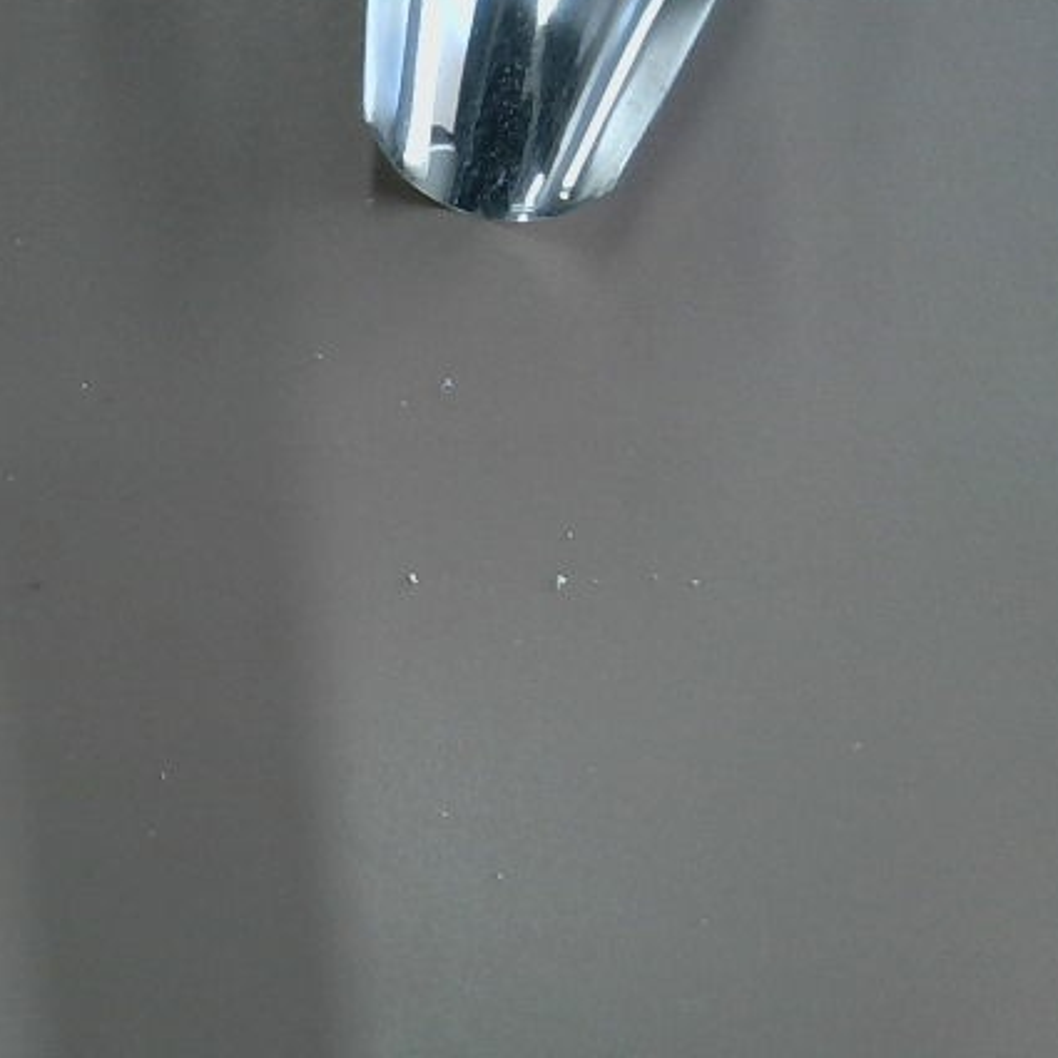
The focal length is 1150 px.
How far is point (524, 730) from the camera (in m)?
0.322
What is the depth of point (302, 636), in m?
0.323
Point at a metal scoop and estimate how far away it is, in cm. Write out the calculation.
Location: (551, 11)
Edges: (364, 42), (695, 42)
Apparent size = 695 − 364 = 331 px
Real size ≈ 8.2 cm
Depth = focal length × real size ÷ apparent size = 1150 × 8.2 ÷ 331 = 28.5 cm
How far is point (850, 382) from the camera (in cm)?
31.1
